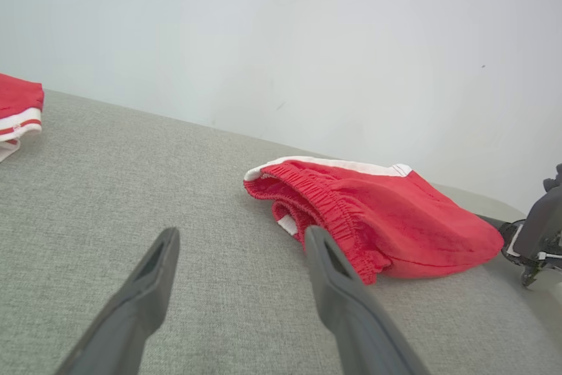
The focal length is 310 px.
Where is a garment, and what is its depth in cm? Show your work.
Location: (406, 236)
Opposite edges: (282, 158), (460, 271)
Size in the image = √((460 − 282)² + (271 − 158)²) = 211 px
Real size ≈ 17.8 cm
Distance from the camera = focal length × real size / size in the image = 310 × 17.8 / 211 = 26.2 cm
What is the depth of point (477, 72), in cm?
59.4
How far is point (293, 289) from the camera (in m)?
0.205
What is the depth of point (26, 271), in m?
0.163
